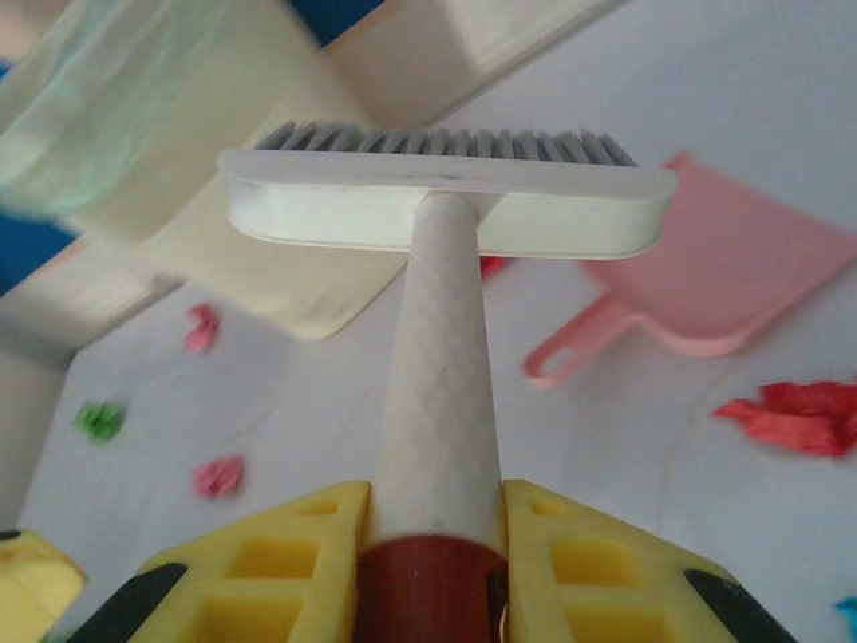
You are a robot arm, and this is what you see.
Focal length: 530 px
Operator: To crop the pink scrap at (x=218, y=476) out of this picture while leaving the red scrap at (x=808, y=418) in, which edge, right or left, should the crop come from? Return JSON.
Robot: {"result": "left"}
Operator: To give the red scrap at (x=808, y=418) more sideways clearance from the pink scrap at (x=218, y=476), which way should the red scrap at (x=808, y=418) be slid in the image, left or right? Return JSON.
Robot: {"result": "right"}
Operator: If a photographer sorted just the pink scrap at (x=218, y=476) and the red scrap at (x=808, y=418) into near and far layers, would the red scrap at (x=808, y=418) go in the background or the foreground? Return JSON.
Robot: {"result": "the foreground"}
